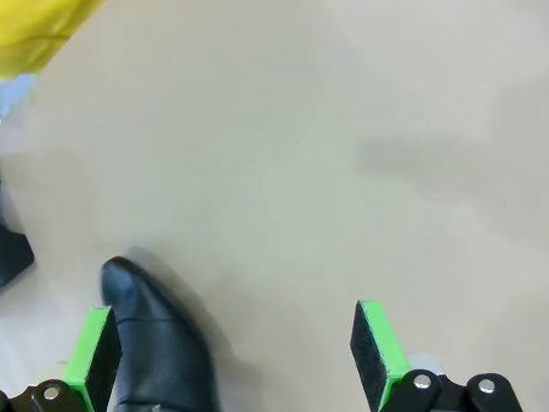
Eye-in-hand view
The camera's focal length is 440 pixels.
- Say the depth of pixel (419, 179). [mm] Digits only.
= 301
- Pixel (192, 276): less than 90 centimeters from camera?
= Yes
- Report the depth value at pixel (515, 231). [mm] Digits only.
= 278
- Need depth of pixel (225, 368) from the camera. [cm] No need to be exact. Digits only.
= 42
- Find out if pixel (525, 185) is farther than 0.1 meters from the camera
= Yes
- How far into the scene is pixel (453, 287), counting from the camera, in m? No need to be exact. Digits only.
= 0.30
